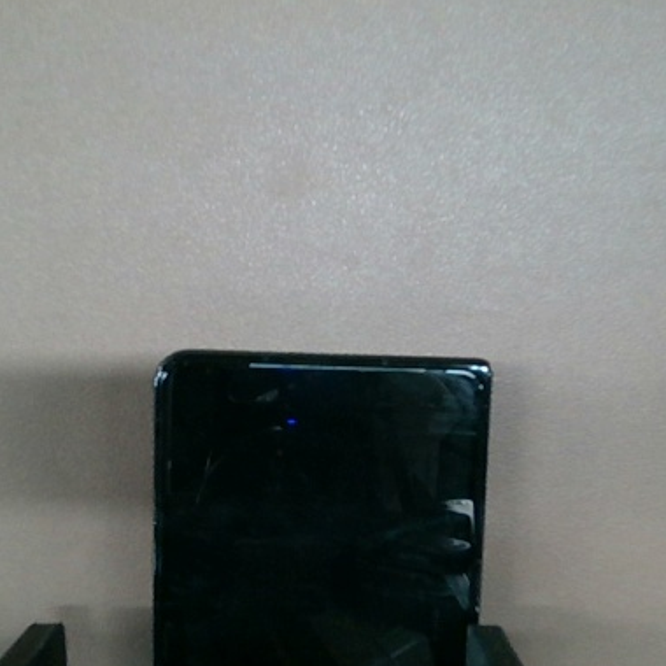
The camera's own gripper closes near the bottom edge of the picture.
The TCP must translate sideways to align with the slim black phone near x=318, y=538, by 1.2 cm to the right.
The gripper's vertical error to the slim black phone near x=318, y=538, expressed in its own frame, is 3.1 cm up.
